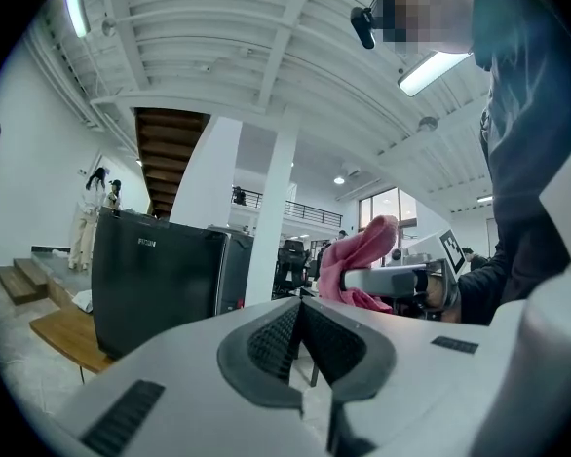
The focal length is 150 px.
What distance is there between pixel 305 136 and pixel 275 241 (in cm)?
143.4

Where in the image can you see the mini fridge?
(153, 272)

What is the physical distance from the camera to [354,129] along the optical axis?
1.699 m

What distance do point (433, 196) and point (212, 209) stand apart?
16.520ft

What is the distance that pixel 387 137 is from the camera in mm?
1646

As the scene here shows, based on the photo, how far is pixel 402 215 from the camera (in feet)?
16.952

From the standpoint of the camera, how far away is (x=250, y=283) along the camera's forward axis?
124.9 centimetres

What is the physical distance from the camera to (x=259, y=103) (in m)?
1.402

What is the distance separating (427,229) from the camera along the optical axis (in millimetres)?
3810

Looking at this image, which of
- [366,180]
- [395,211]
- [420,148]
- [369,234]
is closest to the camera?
[369,234]

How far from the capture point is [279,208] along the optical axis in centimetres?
139.7

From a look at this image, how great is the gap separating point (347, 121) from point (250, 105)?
1261 mm

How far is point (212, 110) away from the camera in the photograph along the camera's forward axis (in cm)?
146.6

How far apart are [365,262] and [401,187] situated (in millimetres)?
3234

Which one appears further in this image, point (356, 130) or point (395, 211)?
point (395, 211)

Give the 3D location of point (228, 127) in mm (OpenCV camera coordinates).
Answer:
(-993, -1701, 2123)

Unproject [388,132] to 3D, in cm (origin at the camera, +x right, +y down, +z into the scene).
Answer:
(141.5, -136.2, 153.5)

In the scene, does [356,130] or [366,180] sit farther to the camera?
[366,180]
